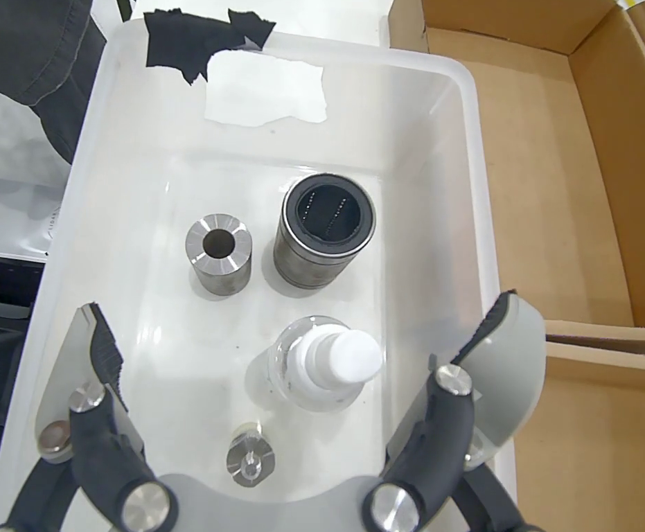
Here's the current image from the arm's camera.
Along the camera's viewing axis, pixel x=60, y=96 is 41.6 cm out.
In this image, the depth of pixel x=171, y=389 is roughly 20.1 cm.
Pixel x=197, y=159 and pixel x=292, y=485 differ in depth, and the closer of them is pixel x=292, y=485.
For pixel x=211, y=223 versus pixel x=528, y=438, the deeper object is pixel x=528, y=438.
Relative to the camera, pixel x=38, y=507 sits at a depth of 6.2 cm.
Taking depth into account, pixel x=171, y=389 and pixel x=197, y=159 are 17.2 cm apart.
